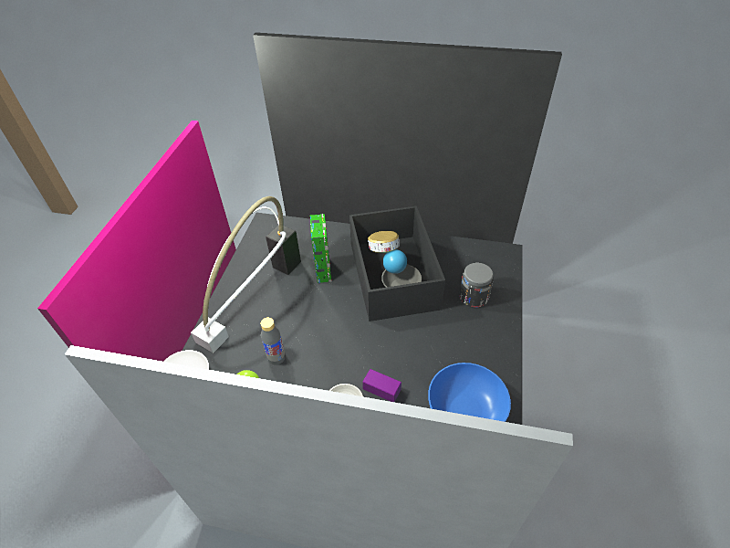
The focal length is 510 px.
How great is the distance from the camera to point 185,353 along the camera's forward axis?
126.8 cm

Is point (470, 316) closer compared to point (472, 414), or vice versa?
point (472, 414)

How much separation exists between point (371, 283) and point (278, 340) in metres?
0.35

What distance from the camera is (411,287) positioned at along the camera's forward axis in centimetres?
128.5

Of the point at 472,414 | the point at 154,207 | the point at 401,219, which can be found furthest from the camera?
the point at 401,219

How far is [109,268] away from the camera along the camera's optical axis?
1169 mm

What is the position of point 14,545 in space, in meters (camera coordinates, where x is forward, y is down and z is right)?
(1.585, 0.848, -1.096)

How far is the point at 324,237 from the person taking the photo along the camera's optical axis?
1.33m

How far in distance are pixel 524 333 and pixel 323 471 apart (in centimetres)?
126.9

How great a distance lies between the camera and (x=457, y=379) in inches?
47.54

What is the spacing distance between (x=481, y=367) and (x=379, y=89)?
0.88 metres

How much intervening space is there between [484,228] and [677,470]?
3.388 feet

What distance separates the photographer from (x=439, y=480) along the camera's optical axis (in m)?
0.98

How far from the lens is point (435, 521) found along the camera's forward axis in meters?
1.15

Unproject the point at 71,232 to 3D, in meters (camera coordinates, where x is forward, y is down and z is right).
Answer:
(2.576, -0.211, -1.489)

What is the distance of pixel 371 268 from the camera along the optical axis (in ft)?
4.87

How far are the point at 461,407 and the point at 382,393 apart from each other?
18.4 centimetres

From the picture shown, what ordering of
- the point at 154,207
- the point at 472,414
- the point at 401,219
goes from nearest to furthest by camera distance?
the point at 472,414 < the point at 154,207 < the point at 401,219

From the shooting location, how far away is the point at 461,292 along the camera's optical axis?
1.38 meters

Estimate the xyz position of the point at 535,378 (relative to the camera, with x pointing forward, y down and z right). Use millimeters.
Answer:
(1941, 400, 651)

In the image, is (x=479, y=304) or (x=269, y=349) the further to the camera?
(x=479, y=304)

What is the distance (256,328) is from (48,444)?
106.2 cm

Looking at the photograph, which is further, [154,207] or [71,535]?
[71,535]
